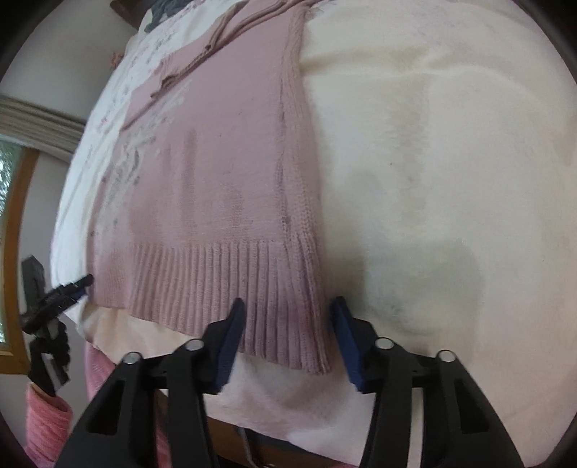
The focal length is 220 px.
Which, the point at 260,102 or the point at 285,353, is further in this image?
the point at 260,102

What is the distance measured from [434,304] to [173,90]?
1.314 feet

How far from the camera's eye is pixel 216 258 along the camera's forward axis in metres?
0.14

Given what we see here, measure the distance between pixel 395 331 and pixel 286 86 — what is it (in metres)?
0.17

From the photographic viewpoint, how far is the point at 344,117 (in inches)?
4.42

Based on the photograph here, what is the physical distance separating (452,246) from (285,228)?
87 millimetres

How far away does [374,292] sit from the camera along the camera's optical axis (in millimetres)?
99

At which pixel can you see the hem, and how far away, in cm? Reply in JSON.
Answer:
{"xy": [224, 287], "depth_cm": 13.7}

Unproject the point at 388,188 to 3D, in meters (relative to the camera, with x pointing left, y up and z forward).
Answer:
(-0.050, 0.028, 0.100)

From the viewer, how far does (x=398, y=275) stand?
0.308 feet

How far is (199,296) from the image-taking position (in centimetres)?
14.7

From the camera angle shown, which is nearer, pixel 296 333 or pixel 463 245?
pixel 463 245

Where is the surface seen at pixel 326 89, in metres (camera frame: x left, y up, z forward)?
(-0.026, 0.103, 0.118)

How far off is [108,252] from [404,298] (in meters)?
0.33

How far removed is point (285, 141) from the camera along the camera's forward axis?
125mm

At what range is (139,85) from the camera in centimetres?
38.3

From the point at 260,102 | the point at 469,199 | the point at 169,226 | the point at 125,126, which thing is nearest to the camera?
the point at 469,199

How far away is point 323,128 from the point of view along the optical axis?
0.12 metres
